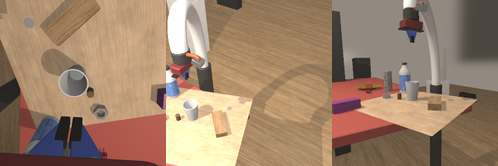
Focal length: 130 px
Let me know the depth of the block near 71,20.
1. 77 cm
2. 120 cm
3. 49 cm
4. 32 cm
4.
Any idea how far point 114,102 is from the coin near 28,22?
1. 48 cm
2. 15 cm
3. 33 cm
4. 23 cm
3.
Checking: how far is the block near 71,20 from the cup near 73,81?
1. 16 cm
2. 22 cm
1.
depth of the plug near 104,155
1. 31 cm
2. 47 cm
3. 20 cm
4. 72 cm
2.
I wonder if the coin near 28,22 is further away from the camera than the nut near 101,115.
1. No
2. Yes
1.
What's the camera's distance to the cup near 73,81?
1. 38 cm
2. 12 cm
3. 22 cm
1.
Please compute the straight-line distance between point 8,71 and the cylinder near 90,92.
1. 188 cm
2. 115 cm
2.
